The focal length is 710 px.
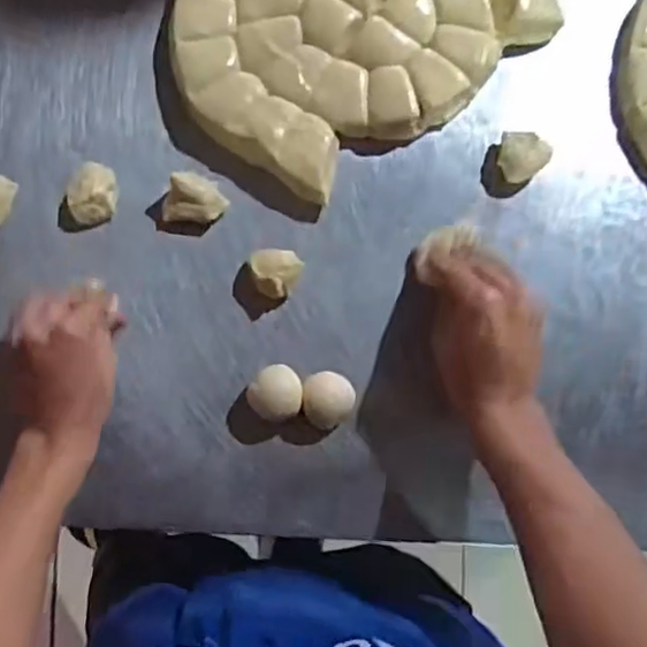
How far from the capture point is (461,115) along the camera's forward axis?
63.3cm

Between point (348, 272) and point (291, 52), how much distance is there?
182mm

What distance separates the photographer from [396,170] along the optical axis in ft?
2.014

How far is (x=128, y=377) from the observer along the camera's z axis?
55.3 cm

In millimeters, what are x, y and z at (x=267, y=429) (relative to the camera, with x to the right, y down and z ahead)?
(-46, 87, 561)

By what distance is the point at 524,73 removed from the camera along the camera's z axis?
0.642 m

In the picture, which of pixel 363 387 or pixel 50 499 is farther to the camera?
pixel 363 387

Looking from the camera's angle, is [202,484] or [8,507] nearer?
[8,507]

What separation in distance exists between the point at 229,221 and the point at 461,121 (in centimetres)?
20.9

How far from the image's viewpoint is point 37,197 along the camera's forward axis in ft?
1.897

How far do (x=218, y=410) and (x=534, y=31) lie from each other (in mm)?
400

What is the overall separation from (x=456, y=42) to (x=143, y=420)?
1.274 feet

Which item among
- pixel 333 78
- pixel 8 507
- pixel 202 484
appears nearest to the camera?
pixel 8 507

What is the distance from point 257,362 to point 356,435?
10.0cm

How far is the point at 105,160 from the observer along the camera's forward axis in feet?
1.949

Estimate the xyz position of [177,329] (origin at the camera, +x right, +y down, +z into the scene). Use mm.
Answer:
(-122, 7, 576)

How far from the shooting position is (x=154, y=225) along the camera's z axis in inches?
23.25

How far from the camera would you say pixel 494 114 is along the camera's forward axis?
0.631 meters

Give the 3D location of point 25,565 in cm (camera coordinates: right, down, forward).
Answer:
(-18.7, 15.1, 41.0)

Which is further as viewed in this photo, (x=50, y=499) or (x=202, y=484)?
(x=202, y=484)

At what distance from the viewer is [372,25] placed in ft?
2.014

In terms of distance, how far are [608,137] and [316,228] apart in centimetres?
24.7

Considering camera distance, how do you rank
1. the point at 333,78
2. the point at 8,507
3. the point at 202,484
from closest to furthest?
the point at 8,507 → the point at 202,484 → the point at 333,78
